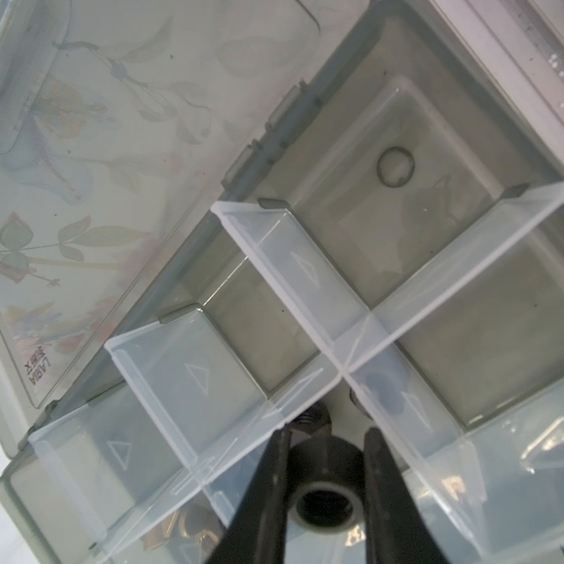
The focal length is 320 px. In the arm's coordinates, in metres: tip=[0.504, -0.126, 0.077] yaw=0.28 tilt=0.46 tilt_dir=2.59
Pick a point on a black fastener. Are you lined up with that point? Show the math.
Black fastener: pixel (325, 497)
Where the gripper would land: (320, 447)
Offset right in the picture ≈ 0.004 m
Offset up in the picture ≈ -0.008 m
Picture right, in the arm's axes = (cos(yaw), sin(yaw)) = (cos(0.28), sin(0.28)) = (0.961, 0.276)
Picture up, in the arm's axes = (-sin(yaw), cos(yaw)) = (-0.276, 0.961)
Move = offset right × picture right + offset up × picture up = 0.004 × (0.961, 0.276) + (-0.008) × (-0.276, 0.961) = (0.006, -0.007) m
New position = tip + move = (0.504, -0.126) + (0.006, -0.007) = (0.510, -0.133) m
Distance to move = √(0.006² + (-0.007)²) = 0.009 m
Lined up (within 0.02 m)? 0.009 < 0.02, so yes
